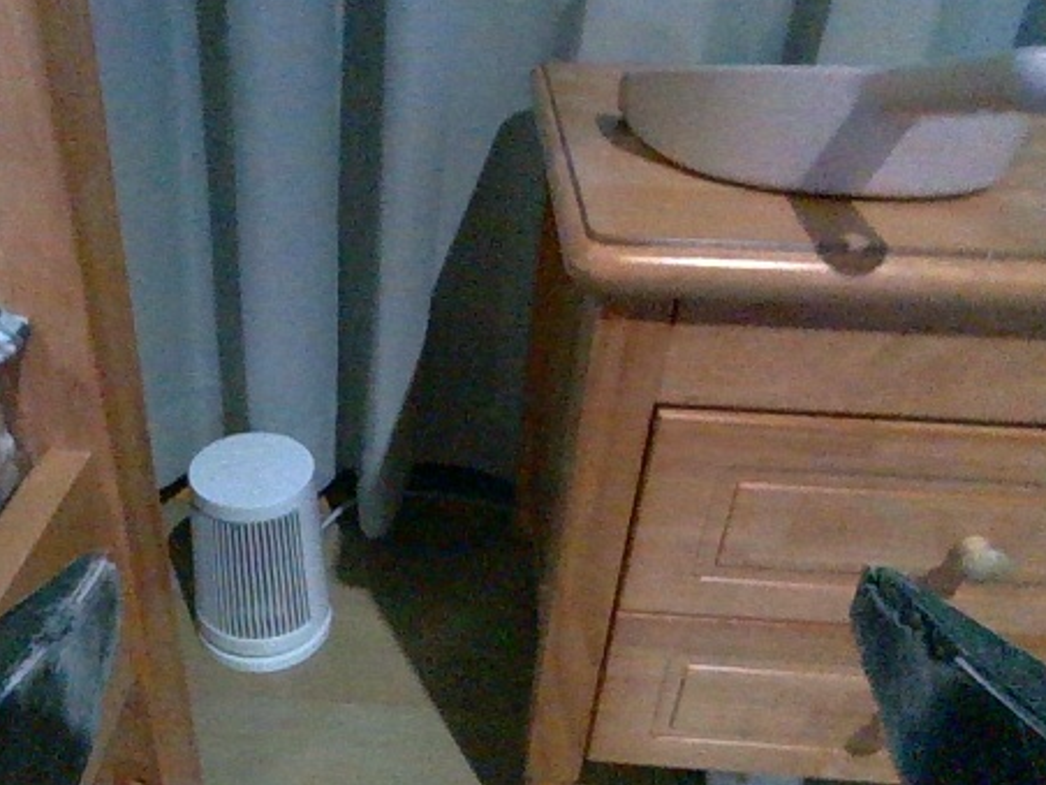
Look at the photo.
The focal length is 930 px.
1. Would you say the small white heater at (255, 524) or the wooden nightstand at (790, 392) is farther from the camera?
That would be the small white heater.
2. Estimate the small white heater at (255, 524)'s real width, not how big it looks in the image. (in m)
About 0.110 meters across.
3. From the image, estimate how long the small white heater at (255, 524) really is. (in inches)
It comes to about 8.6 inches.
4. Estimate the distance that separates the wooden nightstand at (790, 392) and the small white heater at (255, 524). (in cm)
I get 45.1 centimeters.
